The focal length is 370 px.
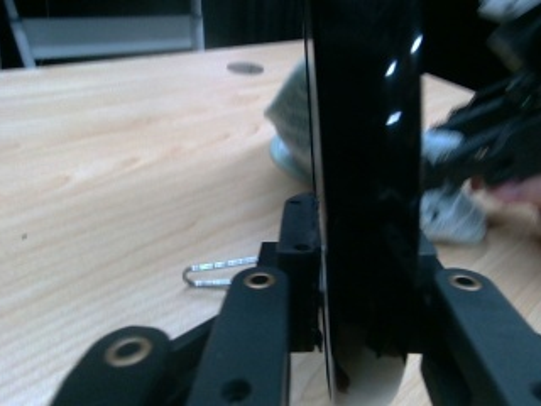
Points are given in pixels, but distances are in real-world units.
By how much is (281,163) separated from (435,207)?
12.9cm

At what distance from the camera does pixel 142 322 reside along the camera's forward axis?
18.5cm

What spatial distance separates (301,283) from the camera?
8.1cm

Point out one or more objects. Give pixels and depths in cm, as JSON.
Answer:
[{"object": "small metal clip", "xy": [218, 273], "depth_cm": 21.2}, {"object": "tray", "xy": [364, 170], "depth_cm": 6.0}]

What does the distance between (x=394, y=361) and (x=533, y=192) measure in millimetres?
176

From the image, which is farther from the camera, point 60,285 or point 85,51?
point 85,51

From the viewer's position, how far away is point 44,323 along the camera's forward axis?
7.16 inches

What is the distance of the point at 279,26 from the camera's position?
212.0 cm

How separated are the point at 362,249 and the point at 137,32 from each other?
1920 mm

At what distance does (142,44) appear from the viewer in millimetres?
1748

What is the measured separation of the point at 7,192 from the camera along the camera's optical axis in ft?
0.85

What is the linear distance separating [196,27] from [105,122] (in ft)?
5.45

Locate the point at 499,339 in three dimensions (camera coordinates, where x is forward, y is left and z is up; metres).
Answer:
(0.054, -0.036, -0.021)

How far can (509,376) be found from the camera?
0.05 m

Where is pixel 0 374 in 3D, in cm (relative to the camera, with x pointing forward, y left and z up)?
(16.3, 11.1, -7.1)

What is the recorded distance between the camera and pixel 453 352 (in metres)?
0.06

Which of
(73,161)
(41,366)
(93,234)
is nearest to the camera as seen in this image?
(41,366)

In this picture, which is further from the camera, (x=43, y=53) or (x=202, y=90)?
(x=43, y=53)
